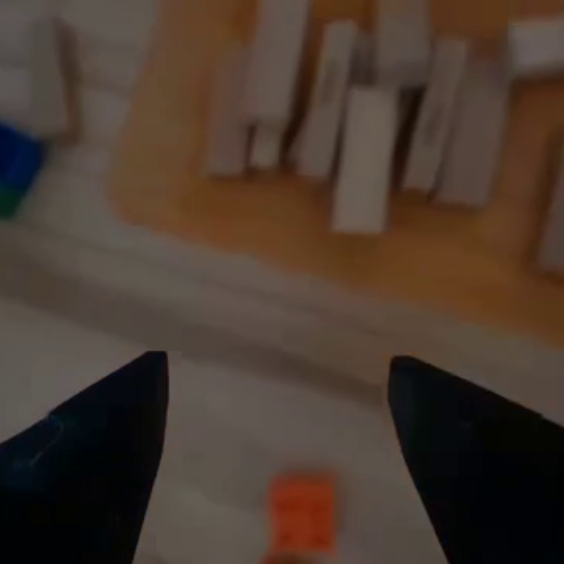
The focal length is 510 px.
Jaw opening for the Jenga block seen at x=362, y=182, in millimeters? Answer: Approximately 23 millimeters.
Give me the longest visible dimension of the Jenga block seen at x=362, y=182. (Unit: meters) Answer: I'd guess 0.069 meters.
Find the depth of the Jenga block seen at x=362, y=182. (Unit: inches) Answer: Maybe 9.7 inches.
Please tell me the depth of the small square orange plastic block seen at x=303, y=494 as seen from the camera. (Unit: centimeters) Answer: 26.2 centimeters or so.
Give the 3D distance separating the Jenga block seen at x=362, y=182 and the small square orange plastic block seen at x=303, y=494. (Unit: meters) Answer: Close to 0.161 meters.
